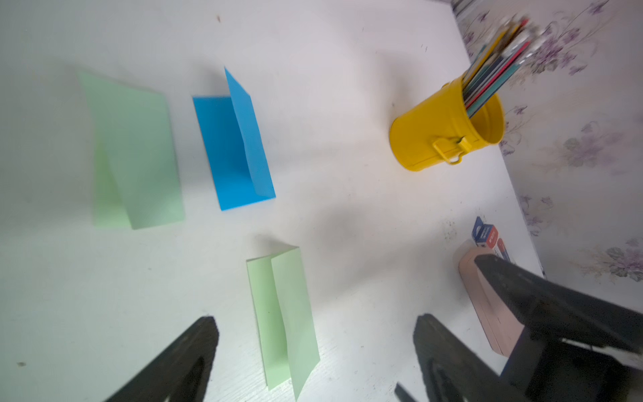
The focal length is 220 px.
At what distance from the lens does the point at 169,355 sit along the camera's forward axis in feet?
0.232

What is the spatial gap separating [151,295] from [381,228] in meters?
0.272

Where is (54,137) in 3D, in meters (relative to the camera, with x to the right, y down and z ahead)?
(-0.223, -0.048, 0.189)

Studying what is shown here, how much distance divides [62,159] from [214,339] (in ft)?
0.706

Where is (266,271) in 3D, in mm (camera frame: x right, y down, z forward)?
(-56, 75, 244)

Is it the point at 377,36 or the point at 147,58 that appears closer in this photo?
the point at 147,58

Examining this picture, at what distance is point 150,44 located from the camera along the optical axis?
0.235 metres

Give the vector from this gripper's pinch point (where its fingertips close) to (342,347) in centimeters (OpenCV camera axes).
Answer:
(2.9, 11.6, 17.2)

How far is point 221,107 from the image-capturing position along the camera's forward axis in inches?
9.96

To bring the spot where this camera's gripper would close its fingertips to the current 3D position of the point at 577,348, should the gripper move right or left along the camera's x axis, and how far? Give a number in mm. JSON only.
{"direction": "right", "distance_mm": 176}

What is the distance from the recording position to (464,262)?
38.2 cm

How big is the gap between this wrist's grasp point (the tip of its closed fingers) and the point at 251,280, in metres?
0.161

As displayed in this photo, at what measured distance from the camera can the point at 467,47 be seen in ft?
1.984

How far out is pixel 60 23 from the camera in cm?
20.5

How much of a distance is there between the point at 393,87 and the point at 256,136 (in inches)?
10.55

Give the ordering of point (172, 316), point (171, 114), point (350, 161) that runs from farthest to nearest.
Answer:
point (350, 161)
point (171, 114)
point (172, 316)

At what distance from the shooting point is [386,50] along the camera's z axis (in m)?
0.398

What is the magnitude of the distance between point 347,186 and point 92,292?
0.272 metres

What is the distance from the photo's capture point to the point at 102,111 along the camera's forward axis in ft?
0.679

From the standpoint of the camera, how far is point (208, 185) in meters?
0.234

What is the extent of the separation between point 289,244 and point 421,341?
18.3 cm

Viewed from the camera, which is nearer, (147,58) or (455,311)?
(147,58)

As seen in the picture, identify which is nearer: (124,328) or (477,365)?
(477,365)

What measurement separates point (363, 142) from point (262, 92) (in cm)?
15.6

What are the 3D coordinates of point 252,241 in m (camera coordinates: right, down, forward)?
(-0.071, 0.044, 0.244)

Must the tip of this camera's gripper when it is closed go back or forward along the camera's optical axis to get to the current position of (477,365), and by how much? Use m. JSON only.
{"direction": "back", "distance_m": 0.031}

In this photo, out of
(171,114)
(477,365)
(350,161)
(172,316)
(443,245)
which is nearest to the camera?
(477,365)
